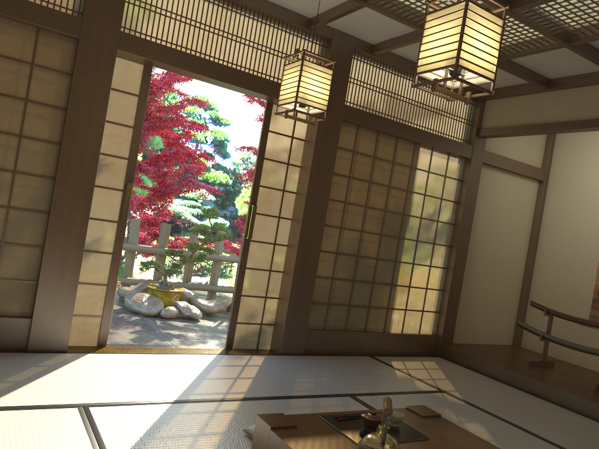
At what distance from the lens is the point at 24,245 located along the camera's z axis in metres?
3.63

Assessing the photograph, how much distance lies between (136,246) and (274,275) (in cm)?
256

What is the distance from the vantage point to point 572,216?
20.2 ft

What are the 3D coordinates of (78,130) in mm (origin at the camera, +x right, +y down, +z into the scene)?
(-1566, -664, 3668)

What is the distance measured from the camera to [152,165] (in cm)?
753

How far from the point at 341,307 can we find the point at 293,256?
82cm

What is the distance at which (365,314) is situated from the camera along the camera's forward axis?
528cm

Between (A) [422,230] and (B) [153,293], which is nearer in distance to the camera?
(A) [422,230]

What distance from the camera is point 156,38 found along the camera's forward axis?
13.1 feet

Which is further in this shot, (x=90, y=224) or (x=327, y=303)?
(x=327, y=303)

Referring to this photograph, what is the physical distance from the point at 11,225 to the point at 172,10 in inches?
78.7

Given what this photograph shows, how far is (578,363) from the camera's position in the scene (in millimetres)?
5865

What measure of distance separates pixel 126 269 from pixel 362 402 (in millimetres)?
4028

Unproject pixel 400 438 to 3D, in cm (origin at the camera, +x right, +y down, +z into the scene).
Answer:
(44, 92, 224)

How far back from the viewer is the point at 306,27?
4546mm

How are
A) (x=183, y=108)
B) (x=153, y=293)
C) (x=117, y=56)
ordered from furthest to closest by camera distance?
(x=183, y=108) > (x=153, y=293) > (x=117, y=56)

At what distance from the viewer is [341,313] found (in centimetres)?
512

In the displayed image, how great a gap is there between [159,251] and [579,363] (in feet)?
17.1

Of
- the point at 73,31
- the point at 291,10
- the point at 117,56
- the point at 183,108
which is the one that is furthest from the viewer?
the point at 183,108

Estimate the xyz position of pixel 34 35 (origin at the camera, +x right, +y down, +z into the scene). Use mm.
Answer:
(-1820, -1298, 3559)

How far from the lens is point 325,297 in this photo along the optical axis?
5006 millimetres

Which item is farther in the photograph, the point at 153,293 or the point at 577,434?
the point at 153,293

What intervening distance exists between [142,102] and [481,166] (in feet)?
12.3
